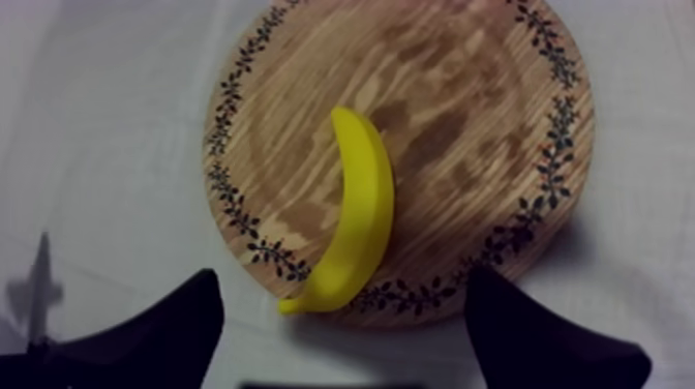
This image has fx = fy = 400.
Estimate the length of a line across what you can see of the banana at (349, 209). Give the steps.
Actual size ≈ 12.5 cm
Opposite edges: (322, 311), (373, 126)
Size in pixels = sqrt((373 - 322)^2 + (311 - 126)^2) = 192 px
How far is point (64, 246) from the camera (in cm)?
38.9
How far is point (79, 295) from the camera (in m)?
0.36
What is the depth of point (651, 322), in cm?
19.8
